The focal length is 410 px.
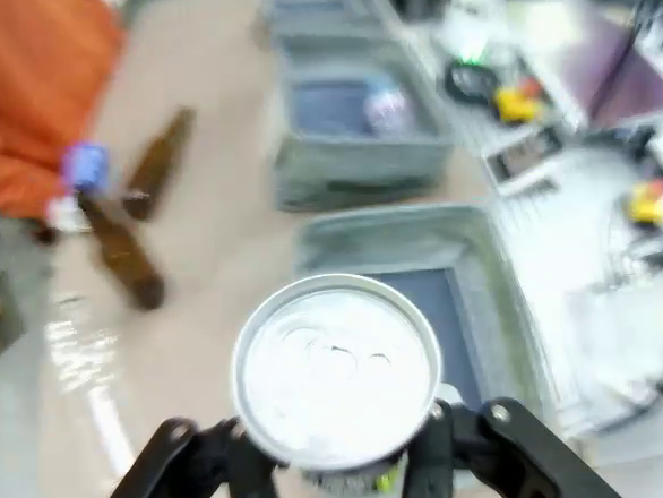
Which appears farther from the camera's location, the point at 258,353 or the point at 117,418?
the point at 117,418

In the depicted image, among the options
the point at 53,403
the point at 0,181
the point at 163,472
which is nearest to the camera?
the point at 163,472

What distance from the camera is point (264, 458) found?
93 millimetres

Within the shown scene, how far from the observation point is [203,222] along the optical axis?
0.509 m

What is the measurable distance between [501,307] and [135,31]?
93.6 centimetres

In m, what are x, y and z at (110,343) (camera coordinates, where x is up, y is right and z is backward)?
(-0.108, -0.256, -0.418)

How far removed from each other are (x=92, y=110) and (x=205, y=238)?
1.396ft

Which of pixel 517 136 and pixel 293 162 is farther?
pixel 517 136

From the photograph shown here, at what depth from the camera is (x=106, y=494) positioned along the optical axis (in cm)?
32.9

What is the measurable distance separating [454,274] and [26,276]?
67.66 inches

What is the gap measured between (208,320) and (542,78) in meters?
0.922

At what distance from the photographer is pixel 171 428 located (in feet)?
0.331

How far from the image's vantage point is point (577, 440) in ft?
1.644

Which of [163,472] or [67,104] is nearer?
[163,472]

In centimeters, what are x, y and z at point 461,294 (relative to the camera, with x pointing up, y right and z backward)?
(-5.3, 15.2, -46.3)

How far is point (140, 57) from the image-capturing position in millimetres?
723

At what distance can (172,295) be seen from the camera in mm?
454

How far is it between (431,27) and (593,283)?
81.1 cm

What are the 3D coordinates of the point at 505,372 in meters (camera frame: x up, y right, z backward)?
(-0.133, 0.188, -0.402)

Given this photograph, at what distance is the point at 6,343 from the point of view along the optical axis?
1.241 metres

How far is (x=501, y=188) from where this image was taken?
71.4 cm

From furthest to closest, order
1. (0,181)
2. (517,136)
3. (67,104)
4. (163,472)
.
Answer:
(517,136) → (67,104) → (0,181) → (163,472)

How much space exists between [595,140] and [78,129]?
1113mm
